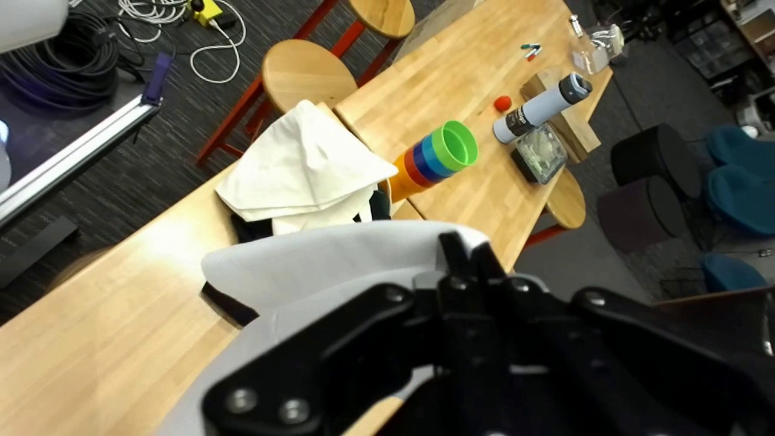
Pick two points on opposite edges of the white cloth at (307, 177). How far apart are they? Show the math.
Physical span ≈ 18.4 cm
Edge pixels: (273, 221), (346, 130)
Span in the image = sqrt((346 - 273)^2 + (221 - 130)^2) = 117 px
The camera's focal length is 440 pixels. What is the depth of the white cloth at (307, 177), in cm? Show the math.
Distance = focal length * physical span / span in the image = 440 * 18.4 / 117 = 69.2 cm
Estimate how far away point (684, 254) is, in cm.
410.5
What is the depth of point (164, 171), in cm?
172.3
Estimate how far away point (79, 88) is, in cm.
66.3
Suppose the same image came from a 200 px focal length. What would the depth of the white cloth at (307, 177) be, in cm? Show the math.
Distance = focal length * physical span / span in the image = 200 * 18.4 / 117 = 31.5 cm
